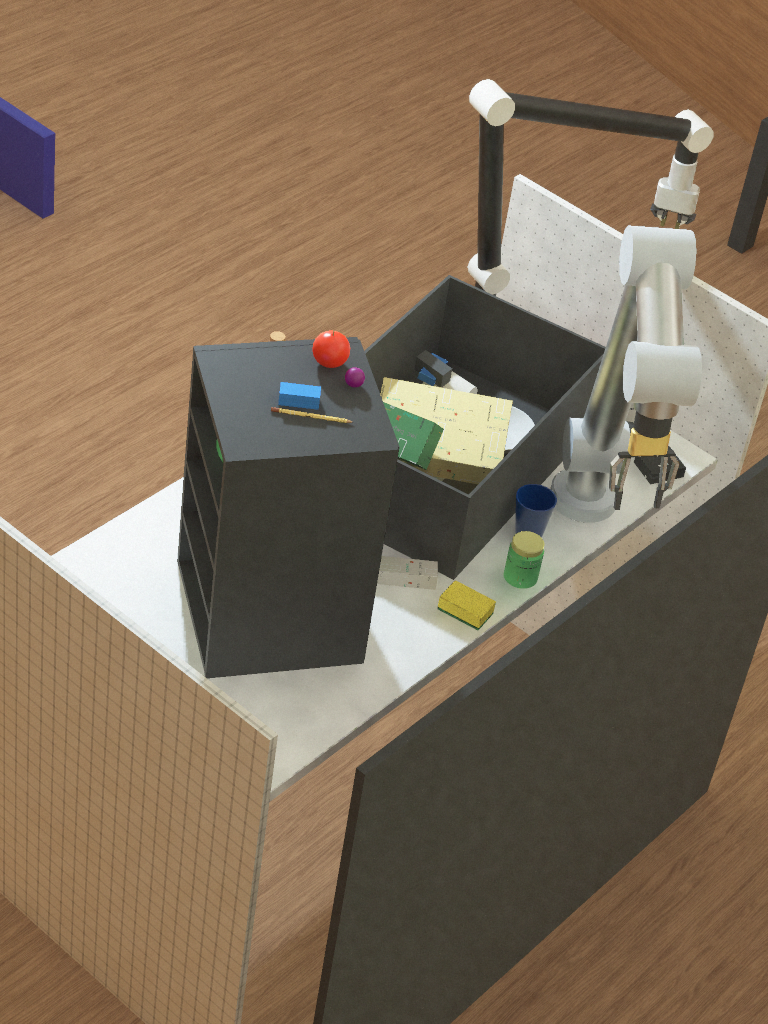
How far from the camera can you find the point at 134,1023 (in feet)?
14.734

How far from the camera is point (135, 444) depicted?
5844mm

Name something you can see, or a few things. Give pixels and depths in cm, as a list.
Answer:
- block (299, 395): 373.2 cm
- sponge (466, 605): 415.4 cm

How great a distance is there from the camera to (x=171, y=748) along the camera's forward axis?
12.794 feet

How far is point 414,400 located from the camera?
4431 mm

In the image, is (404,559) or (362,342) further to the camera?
(362,342)

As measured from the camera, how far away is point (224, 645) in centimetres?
392.9

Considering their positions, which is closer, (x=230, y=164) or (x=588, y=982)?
(x=588, y=982)

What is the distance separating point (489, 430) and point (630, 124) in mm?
762

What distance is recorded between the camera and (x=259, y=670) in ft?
13.119

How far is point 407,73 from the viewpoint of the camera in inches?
293.48

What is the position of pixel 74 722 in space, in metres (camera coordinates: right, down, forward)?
(-0.593, 0.403, 4.108)

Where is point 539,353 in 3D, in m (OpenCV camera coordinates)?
(0.335, -0.341, 4.612)

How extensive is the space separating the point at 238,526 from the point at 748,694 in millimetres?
2102

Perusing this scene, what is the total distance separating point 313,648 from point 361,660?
0.354 feet

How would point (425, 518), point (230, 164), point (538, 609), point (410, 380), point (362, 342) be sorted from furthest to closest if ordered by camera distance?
1. point (230, 164)
2. point (362, 342)
3. point (538, 609)
4. point (410, 380)
5. point (425, 518)

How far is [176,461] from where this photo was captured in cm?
581.3

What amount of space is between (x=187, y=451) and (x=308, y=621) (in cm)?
39.0
